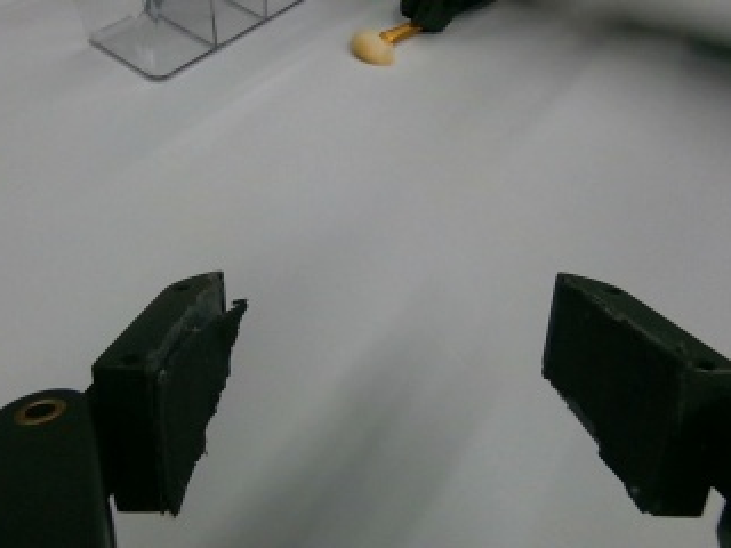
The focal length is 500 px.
Query: distance camera the brush at (375, 46)
Result: 28.5 cm
Query: camera to point (508, 505) longer than camera to point (387, 234)?
Result: No
Query: Using depth, how far is point (359, 158) from point (508, 505)?
Result: 16.5 cm
Query: Say the depth of point (613, 268).
Result: 23.2 cm
Query: what is distance of point (359, 158) to the camera
Result: 24.7 cm
Query: Judging from the image, how far is the brush at (375, 46) from point (387, 234)?
Result: 12.8 cm
Query: Distance of point (608, 521) from the lens?
Result: 17.0 cm
Query: How far is point (405, 448) from where the picture was taken?
Result: 17.3 cm
